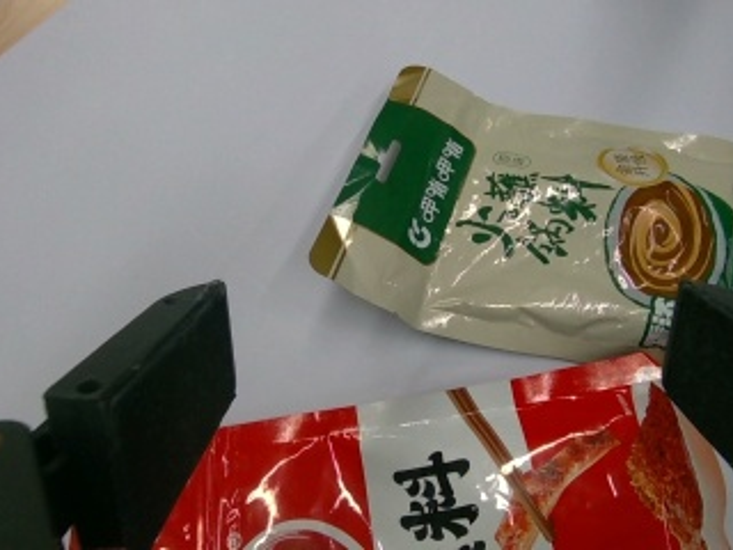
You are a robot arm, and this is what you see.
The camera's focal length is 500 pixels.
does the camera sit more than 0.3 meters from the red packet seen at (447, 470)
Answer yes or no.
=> No.
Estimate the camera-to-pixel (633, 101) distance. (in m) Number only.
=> 0.240
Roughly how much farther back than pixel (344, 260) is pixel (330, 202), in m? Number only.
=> 0.044
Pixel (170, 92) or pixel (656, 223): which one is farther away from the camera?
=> pixel (170, 92)
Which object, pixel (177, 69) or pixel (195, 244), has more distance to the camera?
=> pixel (177, 69)
